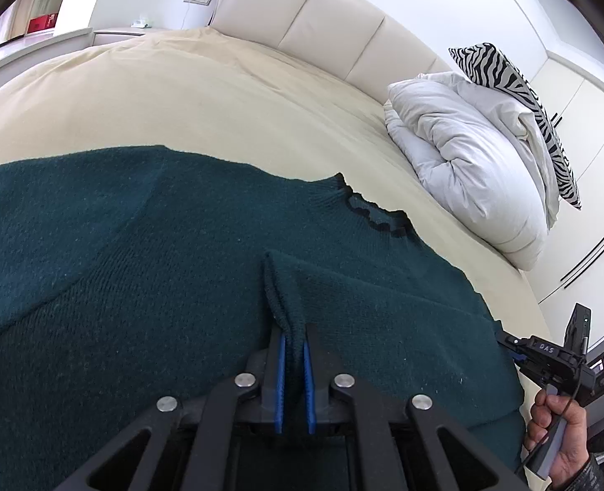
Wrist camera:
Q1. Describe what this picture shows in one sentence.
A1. A gripper is at a fold of a dark green garment spread on a cream bed, with a white duvet and a zebra-striped pillow behind it and a hand holding another device at the right.

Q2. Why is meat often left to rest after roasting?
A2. Resting lets the juices settle back through the meat, so less is lost when it is cut.

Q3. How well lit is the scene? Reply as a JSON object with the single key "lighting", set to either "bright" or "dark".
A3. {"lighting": "bright"}

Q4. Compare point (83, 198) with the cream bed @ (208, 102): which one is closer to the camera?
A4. point (83, 198)

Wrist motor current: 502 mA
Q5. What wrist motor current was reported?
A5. 502 mA

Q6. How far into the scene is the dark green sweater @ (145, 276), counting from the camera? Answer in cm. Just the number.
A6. 9.2

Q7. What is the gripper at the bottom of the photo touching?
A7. A fold of dark green fabric

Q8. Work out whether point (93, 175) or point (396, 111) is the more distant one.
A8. point (396, 111)

